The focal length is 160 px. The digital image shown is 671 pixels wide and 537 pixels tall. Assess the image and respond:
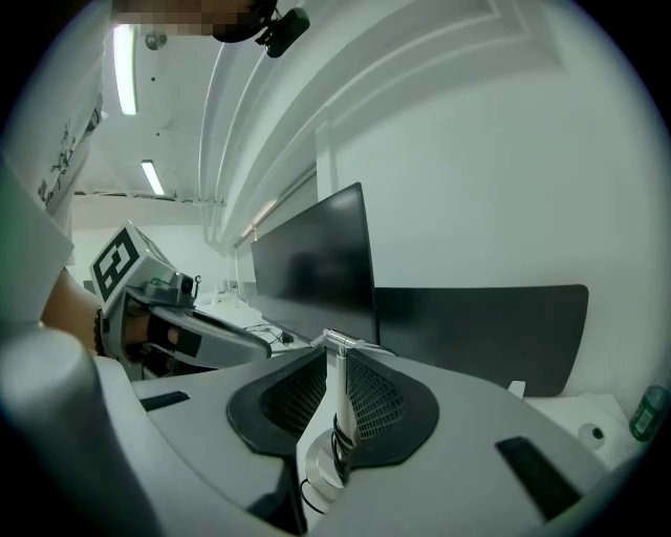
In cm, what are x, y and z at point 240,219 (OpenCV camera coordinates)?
(-140.2, -69.6, 206.4)

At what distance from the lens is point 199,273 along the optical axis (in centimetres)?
318.0

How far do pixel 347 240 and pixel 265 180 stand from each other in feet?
4.153

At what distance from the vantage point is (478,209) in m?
0.273

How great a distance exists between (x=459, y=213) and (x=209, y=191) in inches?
100.23

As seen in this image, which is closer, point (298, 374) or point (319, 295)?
point (298, 374)

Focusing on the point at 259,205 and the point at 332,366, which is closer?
the point at 332,366

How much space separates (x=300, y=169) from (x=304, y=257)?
3.161 ft

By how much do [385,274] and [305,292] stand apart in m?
0.243

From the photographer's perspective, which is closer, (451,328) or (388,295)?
(451,328)

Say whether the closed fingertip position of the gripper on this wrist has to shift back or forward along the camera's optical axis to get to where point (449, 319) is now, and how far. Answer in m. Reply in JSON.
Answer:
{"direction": "forward", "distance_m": 0.184}

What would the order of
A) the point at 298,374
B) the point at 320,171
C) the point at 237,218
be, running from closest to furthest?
the point at 298,374 < the point at 320,171 < the point at 237,218

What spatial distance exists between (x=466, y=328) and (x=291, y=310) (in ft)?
1.510

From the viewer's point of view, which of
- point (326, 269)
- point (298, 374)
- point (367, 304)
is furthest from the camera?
point (326, 269)

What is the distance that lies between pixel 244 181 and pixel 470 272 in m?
1.857

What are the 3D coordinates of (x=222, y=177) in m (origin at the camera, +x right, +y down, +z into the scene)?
(-1.121, -0.884, 1.244)

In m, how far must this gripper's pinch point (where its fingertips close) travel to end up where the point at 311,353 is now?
0.015

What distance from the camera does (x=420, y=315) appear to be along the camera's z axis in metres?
0.339

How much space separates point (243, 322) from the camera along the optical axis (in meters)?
0.972

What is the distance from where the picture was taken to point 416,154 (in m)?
0.363

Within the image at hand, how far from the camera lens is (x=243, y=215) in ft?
6.177

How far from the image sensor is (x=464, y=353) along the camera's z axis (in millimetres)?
261

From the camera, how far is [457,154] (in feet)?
0.934

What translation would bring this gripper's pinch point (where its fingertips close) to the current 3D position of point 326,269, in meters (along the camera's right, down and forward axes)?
(-0.014, -0.049, 0.233)

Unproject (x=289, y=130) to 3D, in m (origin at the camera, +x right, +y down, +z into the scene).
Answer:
(-0.317, -0.932, 0.859)

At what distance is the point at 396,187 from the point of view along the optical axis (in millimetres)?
422

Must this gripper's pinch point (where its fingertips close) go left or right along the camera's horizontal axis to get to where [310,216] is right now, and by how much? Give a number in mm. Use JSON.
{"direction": "left", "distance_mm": 53}
